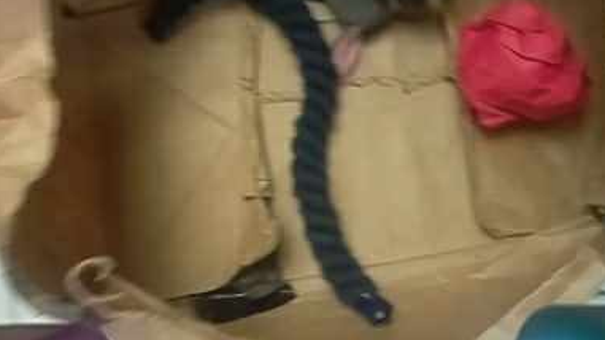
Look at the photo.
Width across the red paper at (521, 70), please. ~4.7 cm
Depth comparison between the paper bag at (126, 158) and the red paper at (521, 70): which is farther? the paper bag
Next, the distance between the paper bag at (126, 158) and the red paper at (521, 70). ~19.0 cm
